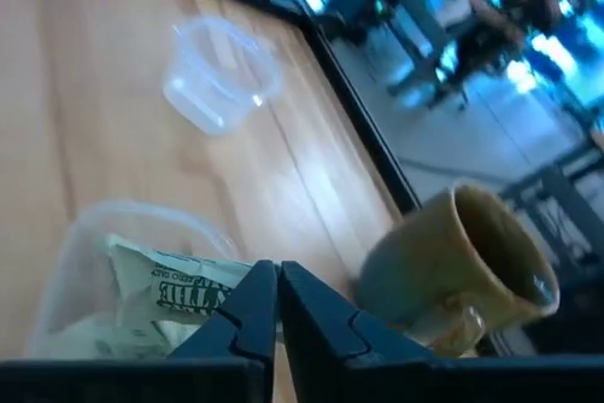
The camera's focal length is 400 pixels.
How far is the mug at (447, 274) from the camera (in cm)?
25.0
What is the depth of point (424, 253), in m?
0.253
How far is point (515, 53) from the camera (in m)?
3.178
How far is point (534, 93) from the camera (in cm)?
327.8
